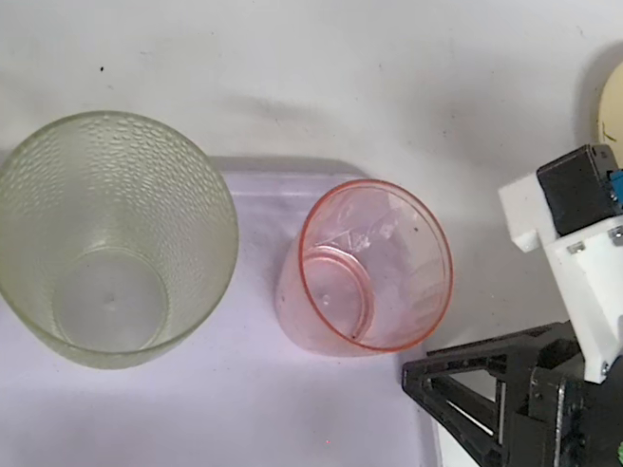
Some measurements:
Operator: Of the surface at (137, 379) and the surface at (161, 114), which lies nearer to the camera?
Robot: The surface at (137, 379).
Operator: what depth is the surface at (188, 370) at
Robot: 0.319 metres.
Operator: Where along the depth axis is the surface at (179, 358), counting from the camera?
Robot: 0.319 metres.
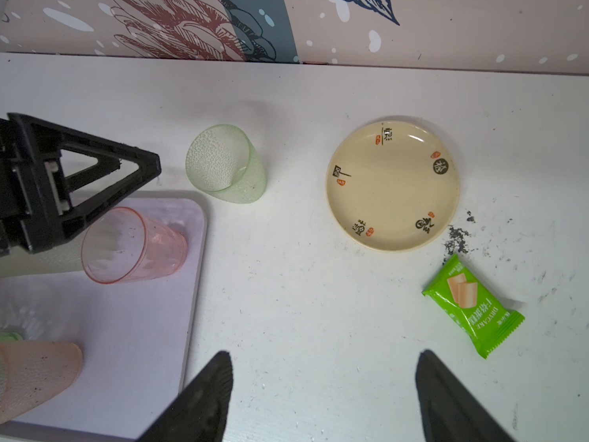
Operator: what depth is the surface at (58, 266) at
Robot: 0.332 metres.
Operator: Where along the depth axis is the surface at (285, 420), counting from the camera?
Robot: 0.290 metres.
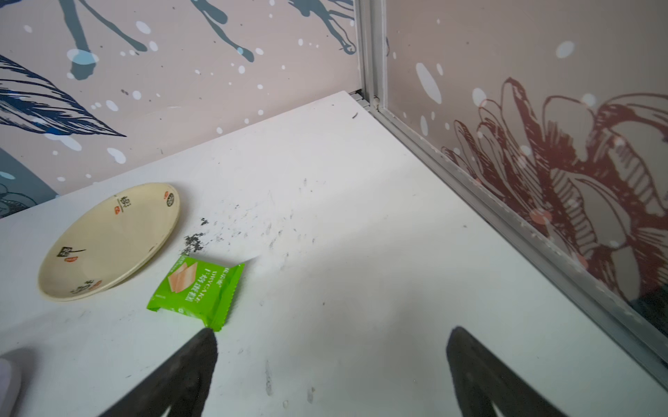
Operator: what depth is the surface at (94, 21) at
Robot: 0.296 metres.
Operator: Where along the depth axis is the surface at (573, 149), counting from the camera?
Robot: 0.188 metres.
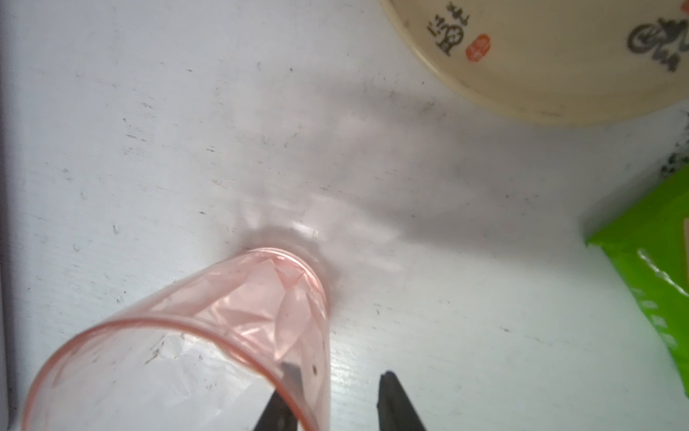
Operator: what depth is the surface at (509, 113) at
Robot: 0.106 metres.
Operator: Where along the depth axis is the surface at (644, 375), counting from the camera?
Robot: 0.139 metres.
